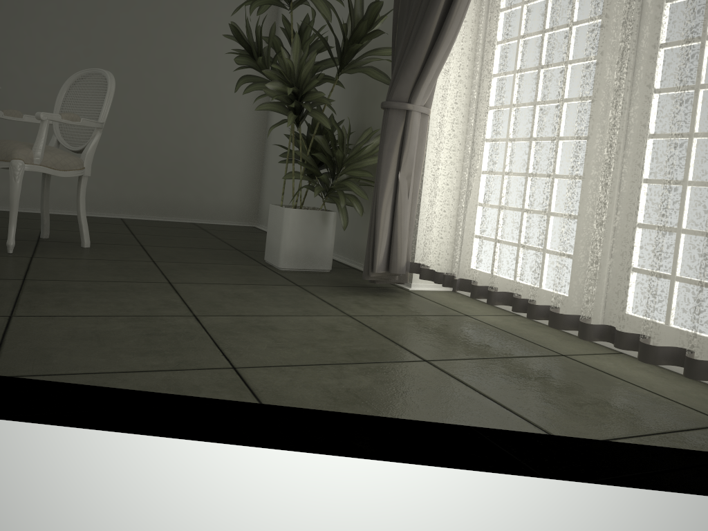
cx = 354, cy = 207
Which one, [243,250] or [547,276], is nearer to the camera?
[547,276]

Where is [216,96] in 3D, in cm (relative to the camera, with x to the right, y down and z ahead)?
(-129, -104, 571)

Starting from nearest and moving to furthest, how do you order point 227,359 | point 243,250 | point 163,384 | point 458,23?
point 163,384 < point 227,359 < point 458,23 < point 243,250

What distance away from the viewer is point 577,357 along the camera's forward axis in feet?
7.15

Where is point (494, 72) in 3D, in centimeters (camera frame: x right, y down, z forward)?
(62, -59, 267)

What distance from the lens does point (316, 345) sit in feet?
6.53

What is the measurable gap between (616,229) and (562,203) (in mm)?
287

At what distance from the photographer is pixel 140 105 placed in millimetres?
5438

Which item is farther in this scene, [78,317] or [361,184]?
[361,184]

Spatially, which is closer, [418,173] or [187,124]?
[418,173]

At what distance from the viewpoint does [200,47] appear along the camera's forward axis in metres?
5.61

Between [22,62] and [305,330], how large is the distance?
4.17 meters

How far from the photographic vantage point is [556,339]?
2.42m

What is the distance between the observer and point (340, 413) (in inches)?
66.6

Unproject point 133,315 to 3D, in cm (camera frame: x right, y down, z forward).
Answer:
(-77, 38, 212)

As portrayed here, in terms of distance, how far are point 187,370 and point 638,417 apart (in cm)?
120

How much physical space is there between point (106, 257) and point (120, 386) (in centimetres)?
198

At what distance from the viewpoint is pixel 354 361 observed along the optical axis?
6.09 ft

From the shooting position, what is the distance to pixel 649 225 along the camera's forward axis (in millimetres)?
1921

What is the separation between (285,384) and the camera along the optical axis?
5.23 feet

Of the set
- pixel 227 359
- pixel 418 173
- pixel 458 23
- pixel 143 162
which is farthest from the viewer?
pixel 143 162

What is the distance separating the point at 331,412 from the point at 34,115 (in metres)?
4.49

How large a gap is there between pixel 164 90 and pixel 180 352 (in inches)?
165
